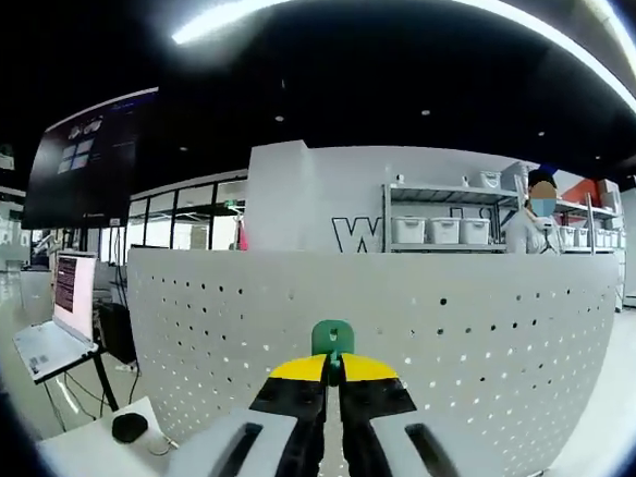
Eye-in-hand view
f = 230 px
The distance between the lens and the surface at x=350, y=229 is 2.69 meters.
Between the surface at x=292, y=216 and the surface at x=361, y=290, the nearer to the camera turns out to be the surface at x=361, y=290.
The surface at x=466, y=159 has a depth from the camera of 2.40 meters.
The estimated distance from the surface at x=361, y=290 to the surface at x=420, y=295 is 0.05 meters.
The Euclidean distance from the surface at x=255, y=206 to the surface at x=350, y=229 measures 1.22 meters.
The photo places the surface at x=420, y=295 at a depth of 0.16 meters.
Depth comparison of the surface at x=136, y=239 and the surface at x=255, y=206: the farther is the surface at x=136, y=239.
